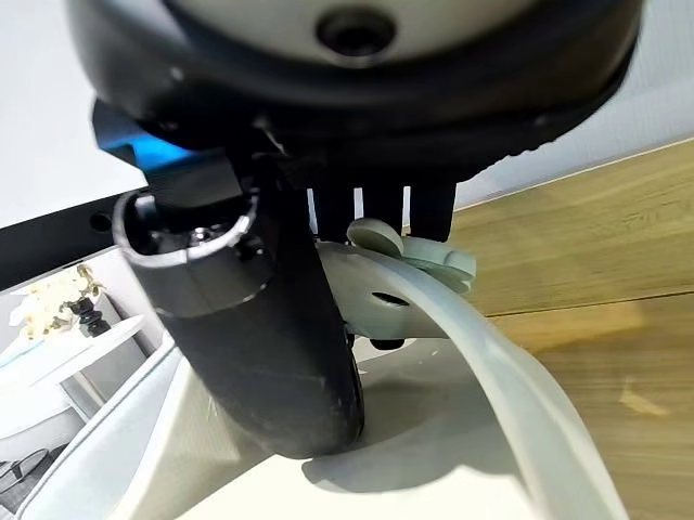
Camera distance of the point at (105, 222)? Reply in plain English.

Roughly 0.138 meters.

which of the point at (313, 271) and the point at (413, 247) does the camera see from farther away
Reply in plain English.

It would be the point at (413, 247).

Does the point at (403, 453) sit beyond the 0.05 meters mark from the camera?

Yes

